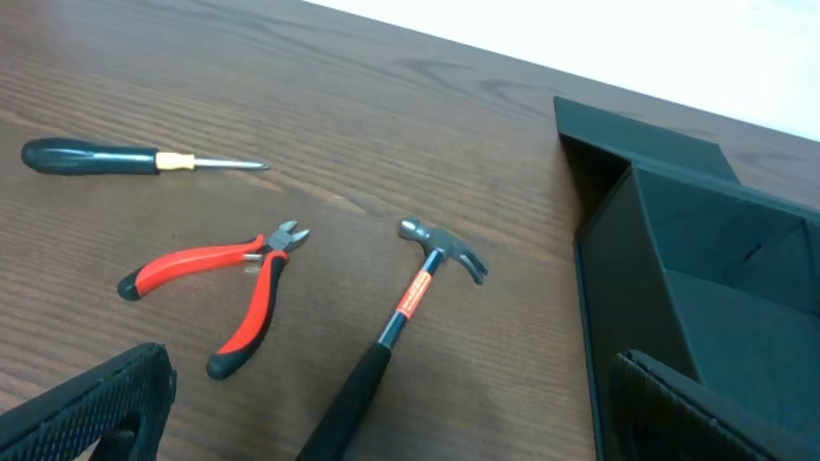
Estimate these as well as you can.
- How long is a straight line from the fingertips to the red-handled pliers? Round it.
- 0.20 m
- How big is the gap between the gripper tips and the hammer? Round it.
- 0.21 m
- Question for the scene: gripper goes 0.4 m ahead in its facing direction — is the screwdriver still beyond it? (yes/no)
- no
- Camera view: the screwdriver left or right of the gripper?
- left
